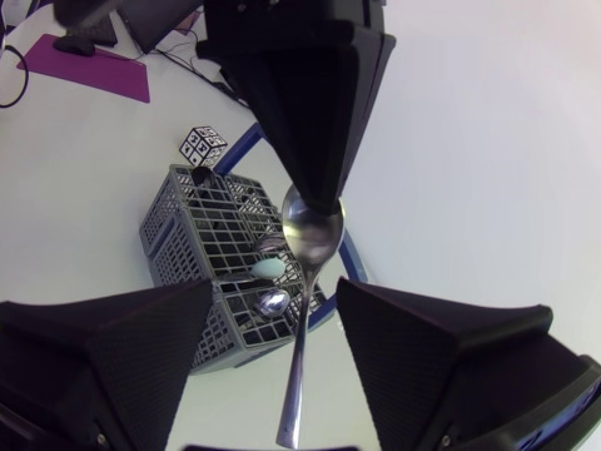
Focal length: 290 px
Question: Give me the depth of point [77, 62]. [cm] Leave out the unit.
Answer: 42.7

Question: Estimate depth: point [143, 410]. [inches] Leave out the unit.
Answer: 2.2

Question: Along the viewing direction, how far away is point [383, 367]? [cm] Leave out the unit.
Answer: 7.2

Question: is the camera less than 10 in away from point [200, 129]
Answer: no

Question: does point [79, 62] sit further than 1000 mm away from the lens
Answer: no

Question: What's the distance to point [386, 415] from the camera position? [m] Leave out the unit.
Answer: 0.070

